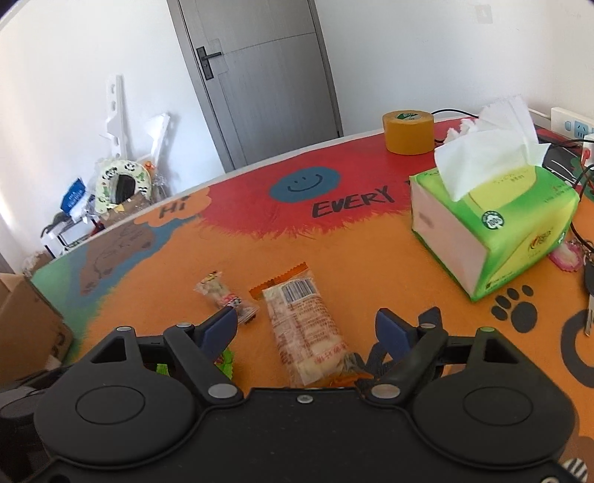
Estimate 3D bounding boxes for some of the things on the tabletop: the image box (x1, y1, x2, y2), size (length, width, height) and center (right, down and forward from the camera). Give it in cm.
- packaged bread snack: [195, 271, 259, 324], [6.0, 2.6, 2.0], [-5.7, 4.7, 22.1] cm

